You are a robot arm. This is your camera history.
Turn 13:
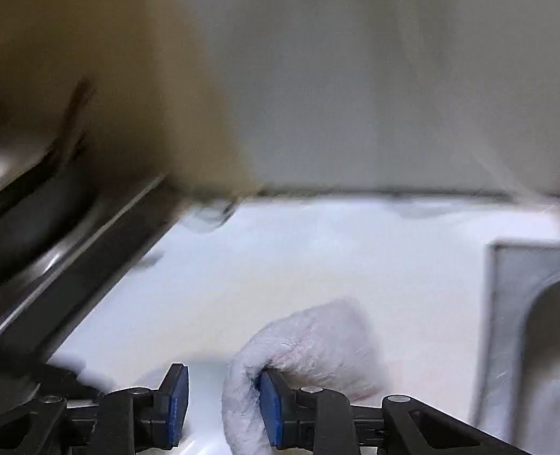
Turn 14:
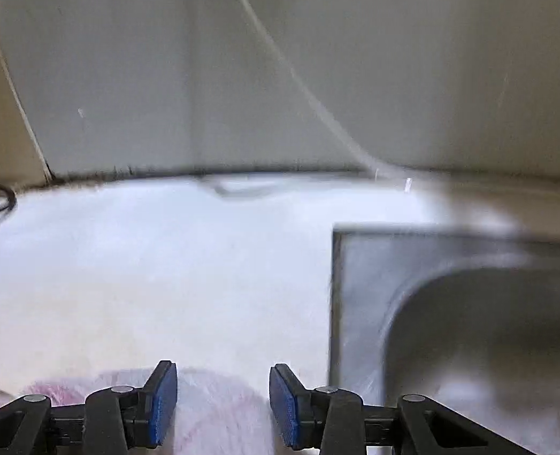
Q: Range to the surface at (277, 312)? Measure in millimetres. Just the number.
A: 248
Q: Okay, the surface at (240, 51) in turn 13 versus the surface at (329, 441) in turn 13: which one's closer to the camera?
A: surface at (329, 441) in turn 13
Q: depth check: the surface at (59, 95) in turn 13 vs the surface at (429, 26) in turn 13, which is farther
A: surface at (59, 95) in turn 13
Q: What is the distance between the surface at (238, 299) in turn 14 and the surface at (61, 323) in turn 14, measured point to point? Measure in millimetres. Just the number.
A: 129
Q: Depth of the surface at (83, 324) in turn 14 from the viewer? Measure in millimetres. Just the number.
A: 245
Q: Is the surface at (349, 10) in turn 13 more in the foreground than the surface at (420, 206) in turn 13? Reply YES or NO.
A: YES
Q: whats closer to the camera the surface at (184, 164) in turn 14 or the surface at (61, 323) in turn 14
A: surface at (61, 323) in turn 14
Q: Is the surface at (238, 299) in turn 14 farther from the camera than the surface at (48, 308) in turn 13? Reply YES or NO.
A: NO
